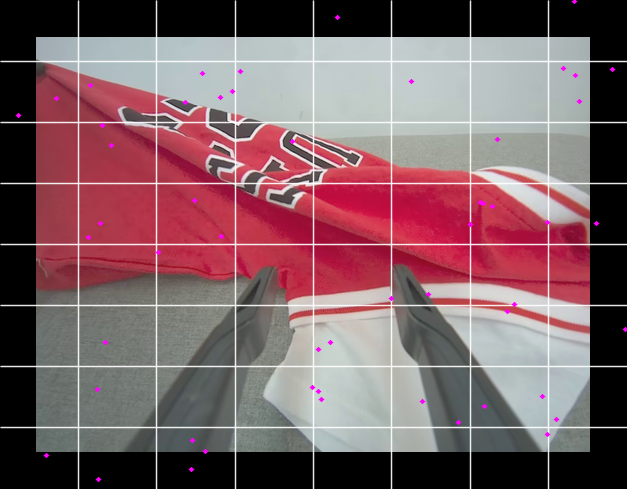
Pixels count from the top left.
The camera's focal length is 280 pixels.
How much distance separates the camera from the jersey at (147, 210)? 22.7 cm
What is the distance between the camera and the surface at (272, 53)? 52.9 cm
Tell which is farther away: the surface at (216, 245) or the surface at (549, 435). the surface at (216, 245)
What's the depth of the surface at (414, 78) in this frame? 51.1 cm
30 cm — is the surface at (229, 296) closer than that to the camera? yes
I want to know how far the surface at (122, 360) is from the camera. 17.5 cm
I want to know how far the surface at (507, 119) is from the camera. 51.8 cm
